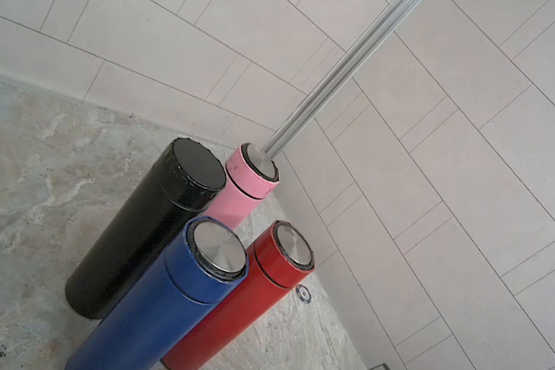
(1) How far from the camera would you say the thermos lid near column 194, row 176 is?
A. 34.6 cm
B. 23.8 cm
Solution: A
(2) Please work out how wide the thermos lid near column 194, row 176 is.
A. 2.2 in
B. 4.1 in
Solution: A
